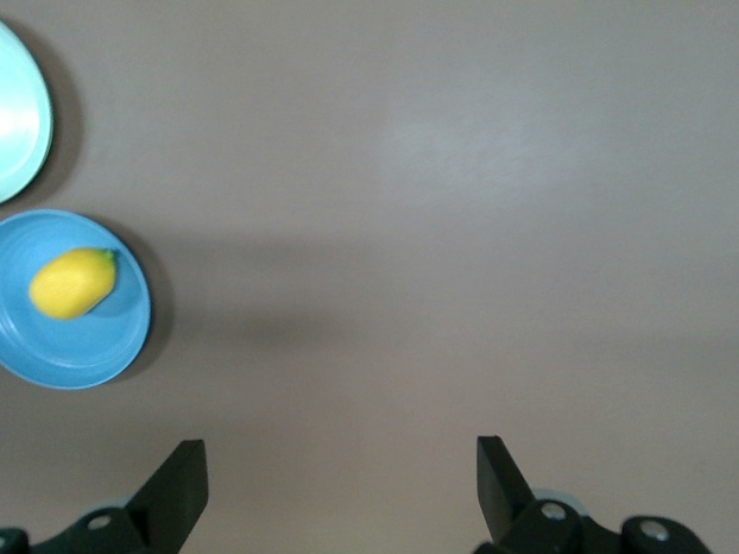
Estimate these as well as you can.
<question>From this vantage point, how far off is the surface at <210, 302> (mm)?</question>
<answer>511</answer>
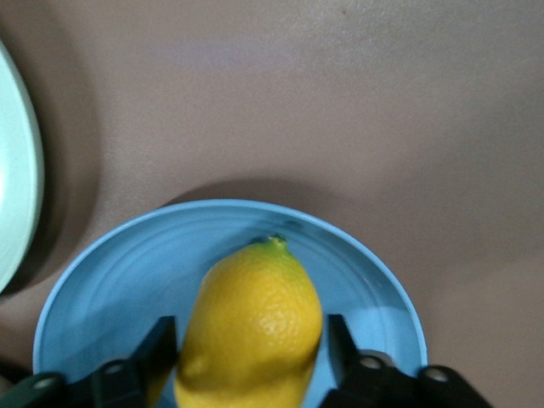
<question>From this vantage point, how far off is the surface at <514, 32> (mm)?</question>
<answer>146</answer>
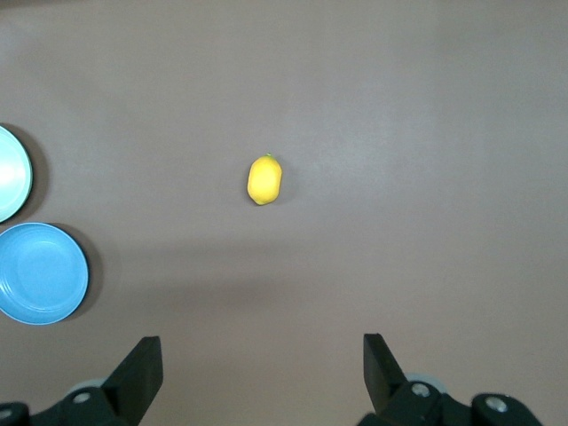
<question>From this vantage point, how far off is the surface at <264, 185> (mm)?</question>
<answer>587</answer>
